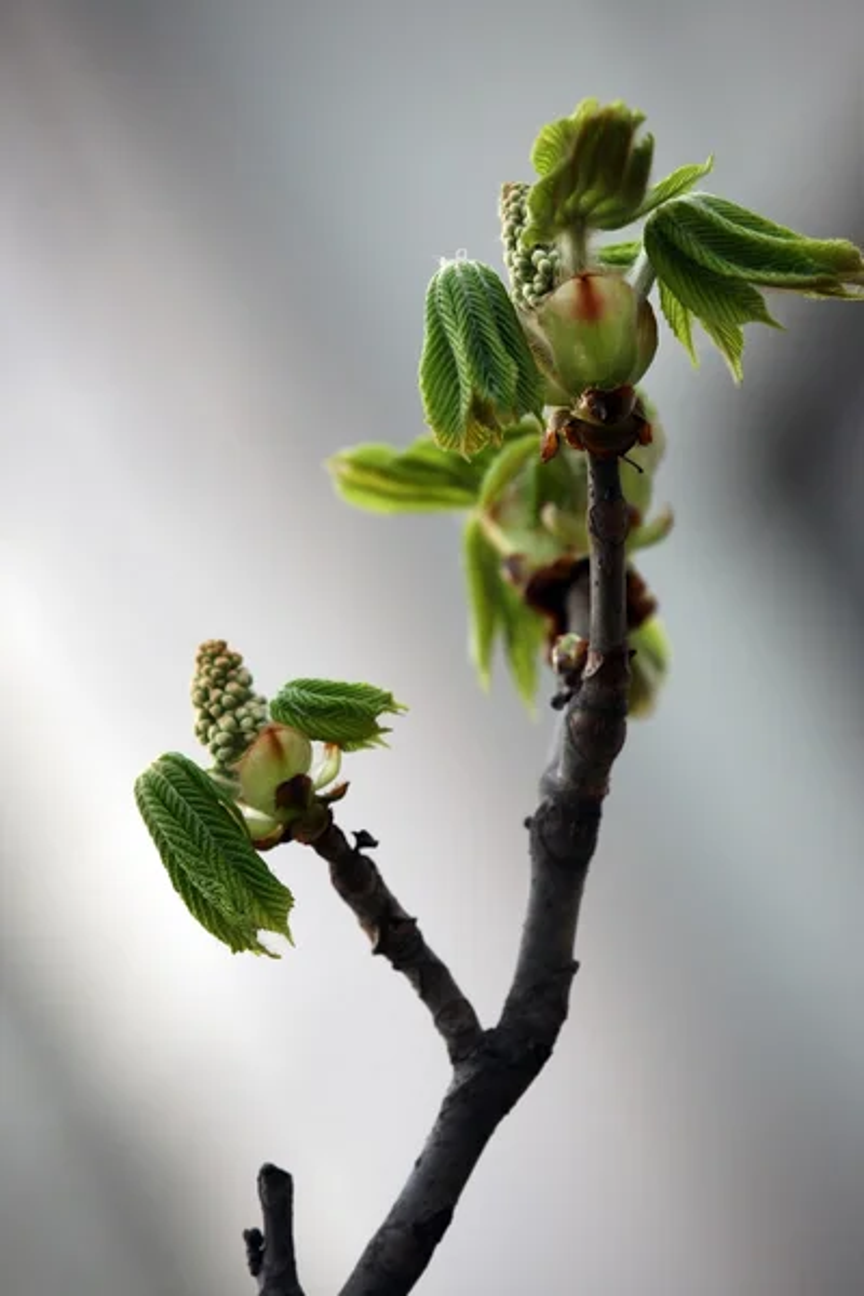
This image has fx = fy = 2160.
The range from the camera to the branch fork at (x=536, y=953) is 48.5 centimetres.
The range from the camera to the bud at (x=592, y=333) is 40.9 centimetres.
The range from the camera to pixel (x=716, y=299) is 42.8 centimetres.
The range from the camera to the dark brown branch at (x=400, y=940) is 47.4 centimetres.
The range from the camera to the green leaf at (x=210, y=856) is 43.6 centimetres.
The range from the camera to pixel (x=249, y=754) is 44.9 centimetres.
